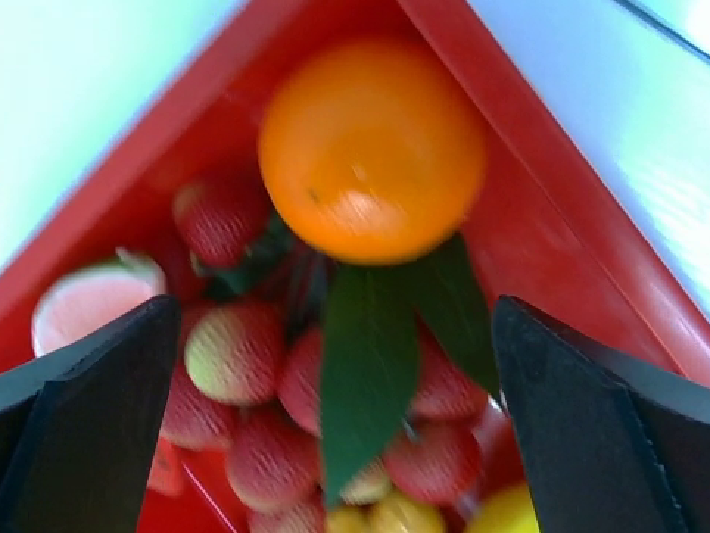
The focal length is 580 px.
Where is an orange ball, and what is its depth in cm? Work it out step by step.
Pixel: (371, 134)
Endpoints: (305, 64), (439, 243)
Apparent span = sqrt((439 - 305)^2 + (243 - 64)^2) = 224 px
Actual span: about 7.2 cm
Depth = focal length * actual span / apparent span = 580 * 7.2 / 224 = 18.6 cm
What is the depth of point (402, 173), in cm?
17.1
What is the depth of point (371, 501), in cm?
26.7
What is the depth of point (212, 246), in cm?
23.2
